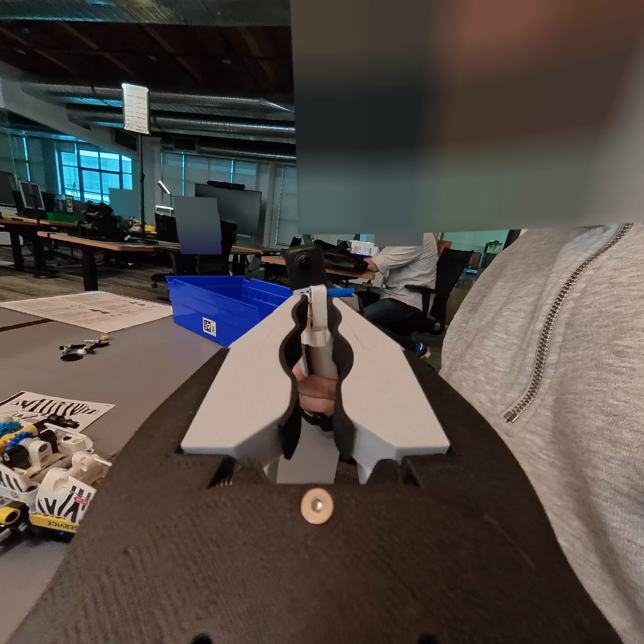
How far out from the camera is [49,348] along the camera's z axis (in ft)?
1.37

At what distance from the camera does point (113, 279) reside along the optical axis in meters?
3.94

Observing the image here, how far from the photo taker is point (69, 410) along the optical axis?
0.969ft

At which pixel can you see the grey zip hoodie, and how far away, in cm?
(557, 383), 13.0 cm

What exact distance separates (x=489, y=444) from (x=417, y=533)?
0.102 ft

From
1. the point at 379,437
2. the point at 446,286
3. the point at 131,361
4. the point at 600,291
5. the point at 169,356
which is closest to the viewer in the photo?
the point at 379,437

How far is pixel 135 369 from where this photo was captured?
0.39 m

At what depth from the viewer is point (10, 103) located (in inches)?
182.38

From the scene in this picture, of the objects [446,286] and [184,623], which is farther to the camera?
[446,286]

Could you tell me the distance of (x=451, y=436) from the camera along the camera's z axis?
0.219 feet

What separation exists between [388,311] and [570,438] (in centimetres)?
185.0

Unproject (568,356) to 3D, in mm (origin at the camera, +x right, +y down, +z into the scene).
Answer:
(118, 17, 129)

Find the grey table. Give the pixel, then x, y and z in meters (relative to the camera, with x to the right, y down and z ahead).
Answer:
[139, 362], at (-0.280, 0.063, 0.415)

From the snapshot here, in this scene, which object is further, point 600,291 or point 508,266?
point 508,266

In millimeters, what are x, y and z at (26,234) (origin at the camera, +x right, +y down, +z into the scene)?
(-3729, -1106, 3407)

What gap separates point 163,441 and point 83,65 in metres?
7.12

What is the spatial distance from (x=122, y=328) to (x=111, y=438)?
1.095 feet

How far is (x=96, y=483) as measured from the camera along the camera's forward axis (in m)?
0.18

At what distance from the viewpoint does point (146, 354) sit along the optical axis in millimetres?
442
